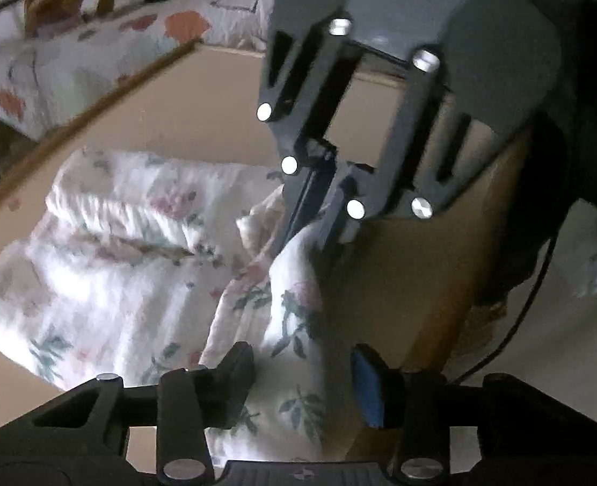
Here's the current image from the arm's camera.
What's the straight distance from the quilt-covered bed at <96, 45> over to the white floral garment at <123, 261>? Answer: 77.1 cm
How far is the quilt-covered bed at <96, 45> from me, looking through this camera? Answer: 71.6 cm
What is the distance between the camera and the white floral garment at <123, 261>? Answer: 18.2 cm
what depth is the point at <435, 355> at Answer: 15.8 cm
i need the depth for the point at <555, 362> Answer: 68.2 cm
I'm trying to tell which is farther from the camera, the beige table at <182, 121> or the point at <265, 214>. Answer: The beige table at <182, 121>
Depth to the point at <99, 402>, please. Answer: 8.0 cm
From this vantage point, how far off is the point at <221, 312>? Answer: 15.4 cm
